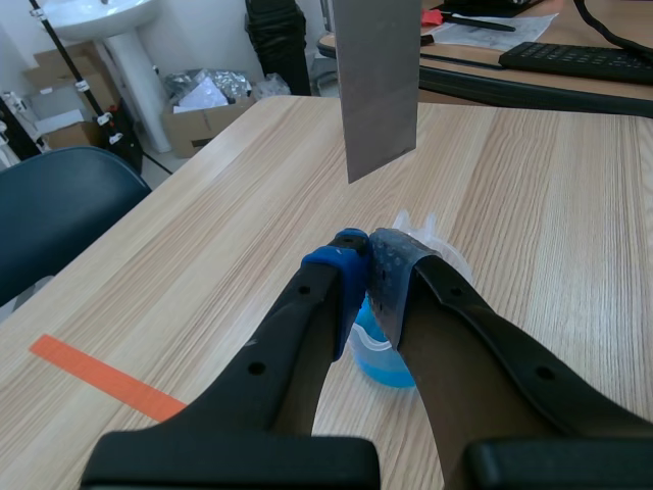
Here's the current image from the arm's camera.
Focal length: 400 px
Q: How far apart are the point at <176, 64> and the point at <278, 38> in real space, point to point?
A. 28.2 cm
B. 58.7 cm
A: B. 58.7 cm
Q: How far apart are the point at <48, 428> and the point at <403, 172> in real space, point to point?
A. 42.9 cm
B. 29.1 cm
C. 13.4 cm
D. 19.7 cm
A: A. 42.9 cm
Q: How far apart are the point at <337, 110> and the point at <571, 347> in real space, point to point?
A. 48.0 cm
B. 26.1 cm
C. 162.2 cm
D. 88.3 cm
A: A. 48.0 cm
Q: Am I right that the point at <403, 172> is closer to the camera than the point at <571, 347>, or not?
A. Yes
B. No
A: B. No
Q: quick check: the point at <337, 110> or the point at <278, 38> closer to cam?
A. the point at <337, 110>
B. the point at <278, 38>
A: A. the point at <337, 110>
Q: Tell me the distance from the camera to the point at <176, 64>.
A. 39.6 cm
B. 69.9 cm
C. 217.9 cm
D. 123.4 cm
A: C. 217.9 cm
